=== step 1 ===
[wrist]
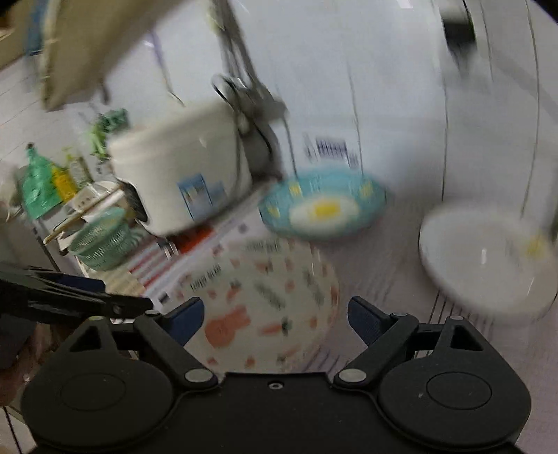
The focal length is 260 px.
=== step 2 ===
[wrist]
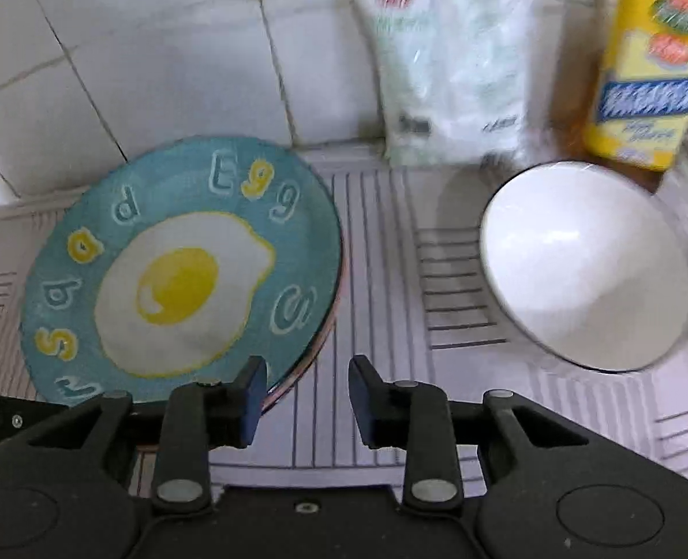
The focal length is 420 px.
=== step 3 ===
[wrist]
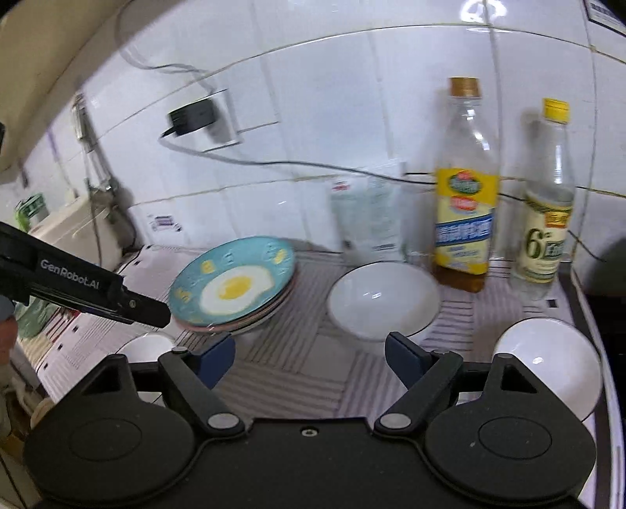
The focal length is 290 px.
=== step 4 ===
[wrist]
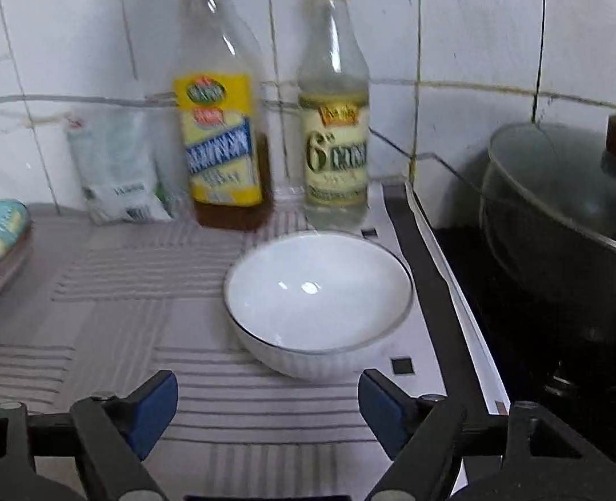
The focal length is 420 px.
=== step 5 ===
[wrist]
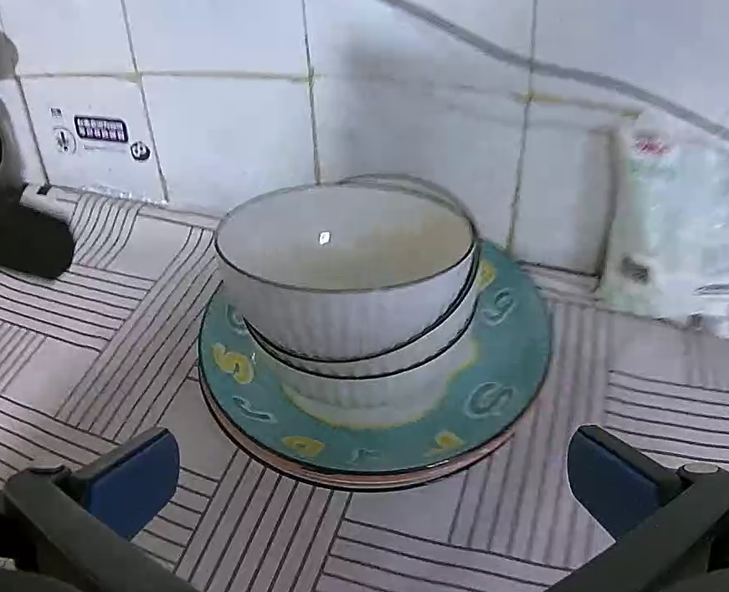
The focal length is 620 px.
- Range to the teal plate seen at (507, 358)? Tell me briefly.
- That's 13.9 inches.
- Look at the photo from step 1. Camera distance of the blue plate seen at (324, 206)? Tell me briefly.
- The depth is 16.8 inches.
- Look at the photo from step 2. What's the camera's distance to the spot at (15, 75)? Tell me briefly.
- 9.5 inches or so.
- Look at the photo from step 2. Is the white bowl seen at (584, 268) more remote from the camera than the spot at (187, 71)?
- nope
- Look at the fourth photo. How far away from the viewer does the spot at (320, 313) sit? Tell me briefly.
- Depth: 12.8 inches.
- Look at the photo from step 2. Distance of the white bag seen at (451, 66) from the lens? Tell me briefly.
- It's about 9.2 inches away.
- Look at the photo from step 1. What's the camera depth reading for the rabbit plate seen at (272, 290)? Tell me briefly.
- 11.7 inches from the camera.
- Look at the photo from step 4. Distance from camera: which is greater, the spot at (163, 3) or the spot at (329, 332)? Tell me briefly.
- The spot at (163, 3) sits farther back.
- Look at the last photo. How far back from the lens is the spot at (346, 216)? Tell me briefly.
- The camera is 12.7 inches from the spot at (346, 216).
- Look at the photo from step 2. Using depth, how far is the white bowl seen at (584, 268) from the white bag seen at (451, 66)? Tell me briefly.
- The distance is about 5.9 inches.
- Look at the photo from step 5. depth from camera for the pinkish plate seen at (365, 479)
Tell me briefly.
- Maybe 11.2 inches.
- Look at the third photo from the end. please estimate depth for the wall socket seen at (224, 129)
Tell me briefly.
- Looks like 16.6 inches.
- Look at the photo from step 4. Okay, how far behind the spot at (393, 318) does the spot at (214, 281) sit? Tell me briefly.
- It's 4.4 inches farther away.
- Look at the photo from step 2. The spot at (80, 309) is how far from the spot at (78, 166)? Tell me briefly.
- About 7.3 inches apart.
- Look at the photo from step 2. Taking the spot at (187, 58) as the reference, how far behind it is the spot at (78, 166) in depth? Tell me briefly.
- Estimated 2.7 inches.
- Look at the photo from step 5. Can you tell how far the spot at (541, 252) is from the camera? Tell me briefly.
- It's roughly 18.9 inches from the lens.
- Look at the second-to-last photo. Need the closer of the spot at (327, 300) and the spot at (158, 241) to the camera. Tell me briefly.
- The spot at (327, 300), it seems.
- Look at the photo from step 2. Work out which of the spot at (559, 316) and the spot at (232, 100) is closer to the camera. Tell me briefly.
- It looks like the spot at (559, 316) is nearer.
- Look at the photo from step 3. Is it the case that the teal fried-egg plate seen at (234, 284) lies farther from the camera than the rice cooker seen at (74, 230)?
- nope
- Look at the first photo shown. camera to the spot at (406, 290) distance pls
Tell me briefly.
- It's roughly 10.0 inches from the lens.
